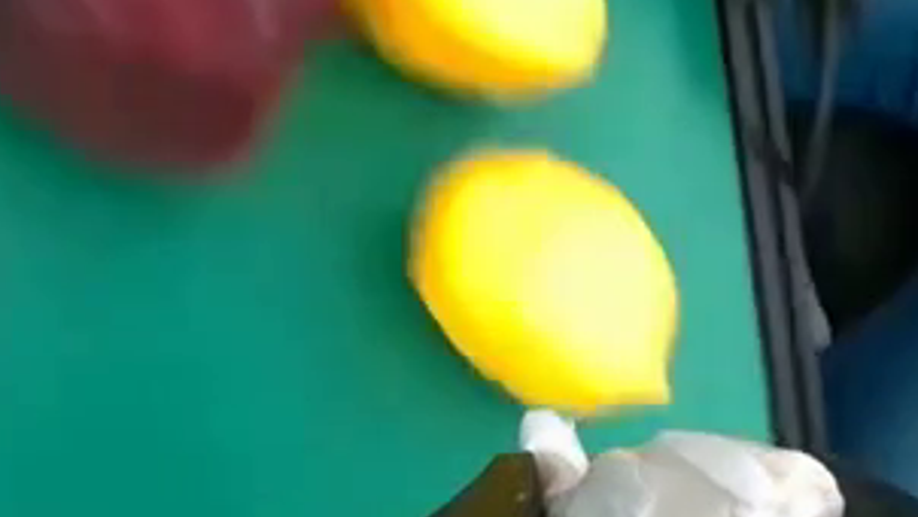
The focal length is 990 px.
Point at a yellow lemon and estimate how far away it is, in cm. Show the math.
Pixel: (542, 278)
Opposite edges: (414, 284), (673, 284)
Apparent span = 673 - 414 = 259 px
True span ~ 5.8 cm
Distance from the camera = focal length * true span / apparent span = 990 * 5.8 / 259 = 22.2 cm
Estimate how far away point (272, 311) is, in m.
0.21
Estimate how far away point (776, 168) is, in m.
0.31
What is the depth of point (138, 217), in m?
0.20
